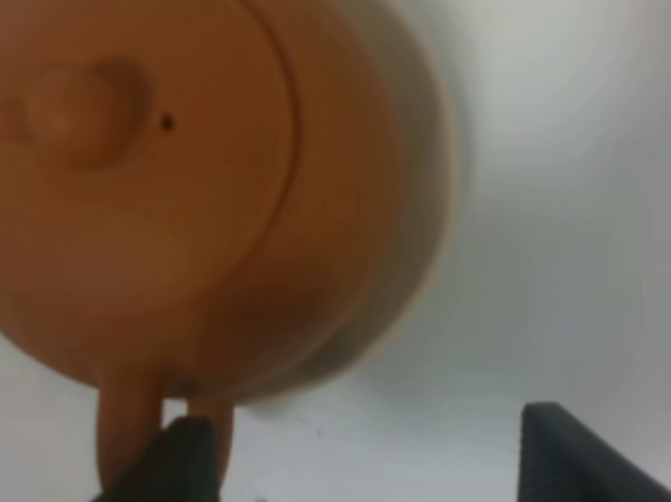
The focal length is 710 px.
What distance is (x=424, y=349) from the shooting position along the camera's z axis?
170 millimetres

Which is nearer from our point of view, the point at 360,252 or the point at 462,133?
the point at 360,252

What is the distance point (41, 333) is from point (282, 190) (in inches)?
1.78

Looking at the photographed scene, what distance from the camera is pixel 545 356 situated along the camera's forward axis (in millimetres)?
167

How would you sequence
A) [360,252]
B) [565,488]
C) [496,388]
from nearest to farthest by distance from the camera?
1. [565,488]
2. [360,252]
3. [496,388]

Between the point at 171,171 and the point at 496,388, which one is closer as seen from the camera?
the point at 171,171

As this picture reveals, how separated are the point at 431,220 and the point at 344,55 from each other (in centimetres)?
5.8

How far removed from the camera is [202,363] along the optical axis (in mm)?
115

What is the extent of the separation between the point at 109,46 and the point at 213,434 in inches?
2.53

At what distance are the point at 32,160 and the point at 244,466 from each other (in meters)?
0.097

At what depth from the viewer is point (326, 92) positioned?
11.6cm

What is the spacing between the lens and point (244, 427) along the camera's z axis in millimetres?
175

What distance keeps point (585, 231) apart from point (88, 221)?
11.2cm

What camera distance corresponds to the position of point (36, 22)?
111 millimetres

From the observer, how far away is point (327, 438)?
173 millimetres

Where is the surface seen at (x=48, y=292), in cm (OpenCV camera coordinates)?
(-4.4, 0.6, 11.1)

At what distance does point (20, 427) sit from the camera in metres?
0.183

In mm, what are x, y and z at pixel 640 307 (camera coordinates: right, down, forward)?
(70, 13, 165)

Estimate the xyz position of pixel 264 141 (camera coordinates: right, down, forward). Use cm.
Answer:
(-1.1, -1.7, 10.8)

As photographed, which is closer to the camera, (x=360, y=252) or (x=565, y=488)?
(x=565, y=488)

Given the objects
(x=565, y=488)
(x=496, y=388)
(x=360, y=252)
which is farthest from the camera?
(x=496, y=388)

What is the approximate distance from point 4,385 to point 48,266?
0.090 m

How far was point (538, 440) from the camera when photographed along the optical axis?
10.9 cm
